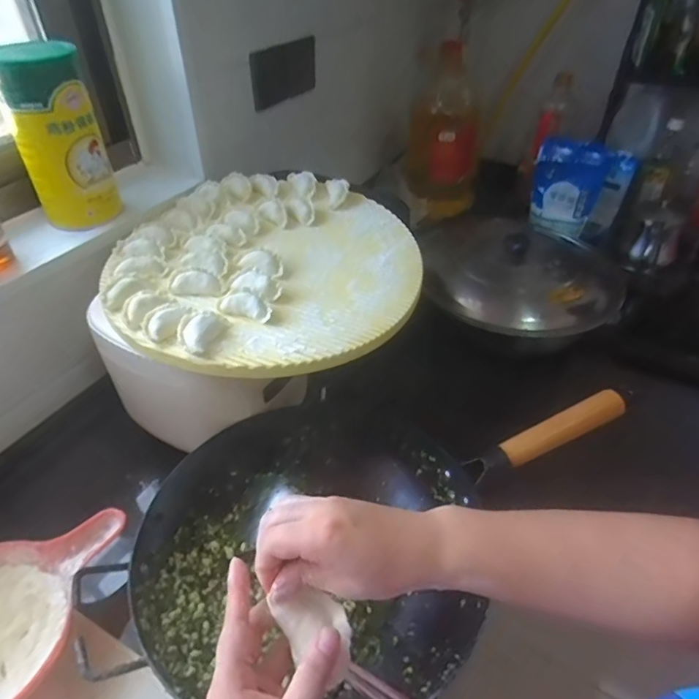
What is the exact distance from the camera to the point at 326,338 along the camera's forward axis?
56.2cm

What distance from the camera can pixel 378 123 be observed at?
122.7cm

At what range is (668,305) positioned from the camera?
3.165ft

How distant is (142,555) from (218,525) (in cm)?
9.9

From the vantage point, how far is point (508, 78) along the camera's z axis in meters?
1.126

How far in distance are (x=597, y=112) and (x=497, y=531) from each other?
3.616 feet

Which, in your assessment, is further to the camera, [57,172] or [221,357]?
[57,172]

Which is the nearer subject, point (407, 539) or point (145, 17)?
point (407, 539)

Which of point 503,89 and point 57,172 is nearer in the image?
point 57,172

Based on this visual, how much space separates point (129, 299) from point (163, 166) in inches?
14.64

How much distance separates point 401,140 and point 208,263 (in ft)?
2.569

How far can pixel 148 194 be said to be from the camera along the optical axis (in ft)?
2.695

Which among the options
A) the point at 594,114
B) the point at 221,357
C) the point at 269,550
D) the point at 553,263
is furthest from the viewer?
the point at 594,114

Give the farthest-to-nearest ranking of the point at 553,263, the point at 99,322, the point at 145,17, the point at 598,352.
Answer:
1. the point at 598,352
2. the point at 553,263
3. the point at 145,17
4. the point at 99,322

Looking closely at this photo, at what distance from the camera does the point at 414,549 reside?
0.312 metres

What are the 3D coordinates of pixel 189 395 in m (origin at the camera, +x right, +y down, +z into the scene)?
(-0.183, 0.052, 0.588)

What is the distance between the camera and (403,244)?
0.694m

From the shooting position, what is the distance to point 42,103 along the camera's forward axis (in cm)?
58.7

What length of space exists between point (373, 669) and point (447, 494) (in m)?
0.190

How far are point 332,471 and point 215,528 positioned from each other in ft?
0.519

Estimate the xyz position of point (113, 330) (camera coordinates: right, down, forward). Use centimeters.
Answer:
(-26.5, -2.2, 57.7)

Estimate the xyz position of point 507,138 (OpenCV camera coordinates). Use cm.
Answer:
(38.0, -50.6, 123.3)

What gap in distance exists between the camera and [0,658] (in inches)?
19.89
